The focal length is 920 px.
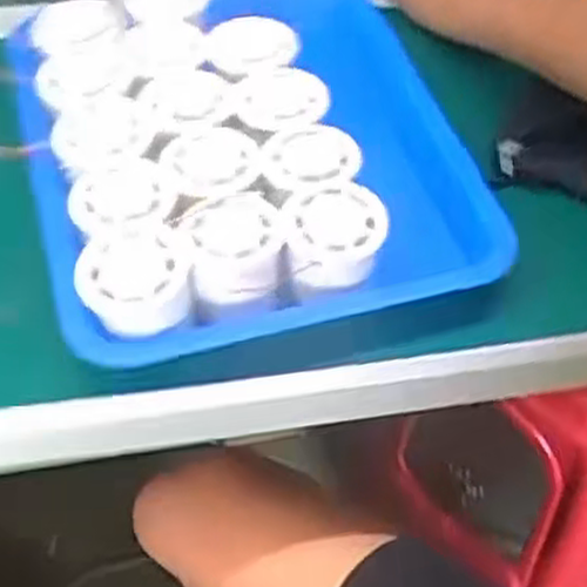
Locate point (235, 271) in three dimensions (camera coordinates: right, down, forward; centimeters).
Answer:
(-3.1, -1.1, 49.1)

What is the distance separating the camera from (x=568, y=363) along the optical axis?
1.819 feet

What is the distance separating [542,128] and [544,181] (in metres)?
0.039

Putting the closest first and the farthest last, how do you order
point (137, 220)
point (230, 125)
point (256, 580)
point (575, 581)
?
point (137, 220) < point (230, 125) < point (256, 580) < point (575, 581)

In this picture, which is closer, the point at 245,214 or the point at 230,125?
the point at 245,214

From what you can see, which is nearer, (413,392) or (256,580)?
(413,392)

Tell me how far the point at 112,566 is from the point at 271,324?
739mm

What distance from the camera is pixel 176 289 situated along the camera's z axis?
1.567ft

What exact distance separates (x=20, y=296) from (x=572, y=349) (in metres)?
0.393

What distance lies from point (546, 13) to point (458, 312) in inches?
10.94

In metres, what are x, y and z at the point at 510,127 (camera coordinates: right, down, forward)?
(0.143, -0.109, 0.609)

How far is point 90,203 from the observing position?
0.512 metres

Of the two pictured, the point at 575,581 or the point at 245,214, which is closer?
the point at 245,214

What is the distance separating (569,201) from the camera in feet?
1.943

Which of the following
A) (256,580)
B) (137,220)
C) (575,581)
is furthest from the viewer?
(575,581)

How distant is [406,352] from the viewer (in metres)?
0.528

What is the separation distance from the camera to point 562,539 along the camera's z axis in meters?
0.973

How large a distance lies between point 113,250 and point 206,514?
273 mm

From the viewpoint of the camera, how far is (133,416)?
51.3 centimetres

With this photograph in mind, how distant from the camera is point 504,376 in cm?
55.4

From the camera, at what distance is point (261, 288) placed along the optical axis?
1.619 feet

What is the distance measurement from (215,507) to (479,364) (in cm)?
26.1

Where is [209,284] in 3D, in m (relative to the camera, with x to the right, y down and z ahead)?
(-0.044, -0.004, 0.488)
